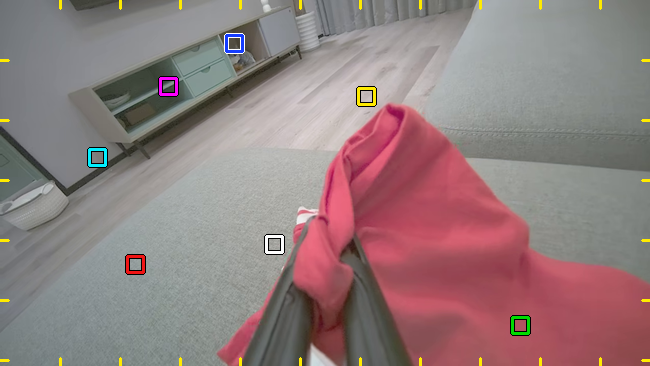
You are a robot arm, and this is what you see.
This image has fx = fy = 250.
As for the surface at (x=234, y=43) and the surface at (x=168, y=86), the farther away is the surface at (x=234, y=43).
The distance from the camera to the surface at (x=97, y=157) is 1.69m.
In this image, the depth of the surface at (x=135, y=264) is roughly 0.27m.
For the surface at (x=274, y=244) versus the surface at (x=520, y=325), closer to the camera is the surface at (x=520, y=325).
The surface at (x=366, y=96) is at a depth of 1.44m.
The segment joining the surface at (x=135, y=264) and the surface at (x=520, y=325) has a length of 0.34m.
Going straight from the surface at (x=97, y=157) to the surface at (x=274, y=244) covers 2.15m.
